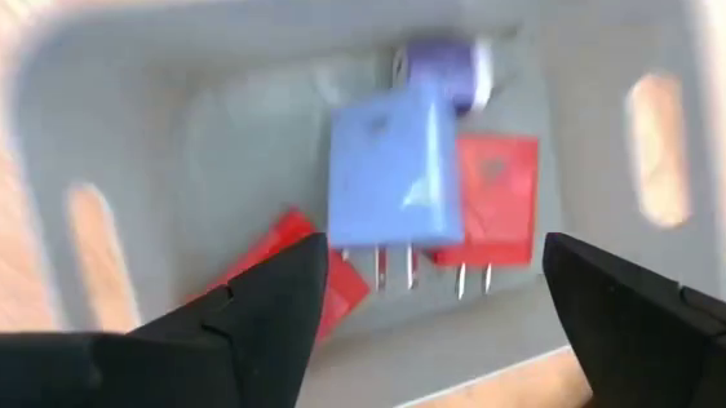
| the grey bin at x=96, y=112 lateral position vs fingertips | 10.2 centimetres to the left |
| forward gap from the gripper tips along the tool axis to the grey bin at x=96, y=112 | 2.9 centimetres |
